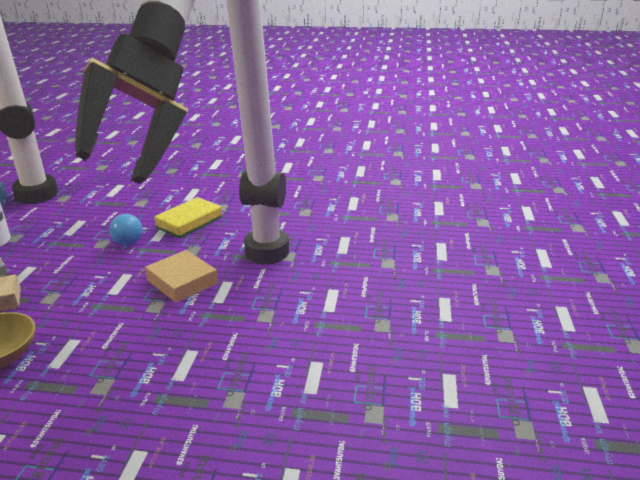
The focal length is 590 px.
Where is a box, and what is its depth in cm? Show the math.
Pixel: (181, 275)
Endpoints: (156, 286), (208, 264)
Size in pixels = sqrt((208 - 156)**2 + (286 - 264)**2) = 56 px
True size ~ 8.9 cm
Distance = focal length * true size / size in pixels = 590 * 8.9 / 56 = 93.8 cm
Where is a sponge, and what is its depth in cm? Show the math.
Pixel: (188, 217)
Endpoints: (161, 230), (217, 205)
Size in pixels = sqrt((217 - 161)**2 + (230 - 205)**2) = 61 px
True size ~ 11.8 cm
Distance = focal length * true size / size in pixels = 590 * 11.8 / 61 = 114.1 cm
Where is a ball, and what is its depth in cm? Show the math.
Pixel: (125, 229)
Endpoints: (114, 218), (136, 240)
Size in pixels = sqrt((136 - 114)**2 + (240 - 218)**2) = 31 px
True size ~ 5.4 cm
Distance = focal length * true size / size in pixels = 590 * 5.4 / 31 = 102.8 cm
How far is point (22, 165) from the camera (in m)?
1.193
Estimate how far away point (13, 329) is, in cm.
82.8
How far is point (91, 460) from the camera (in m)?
0.647
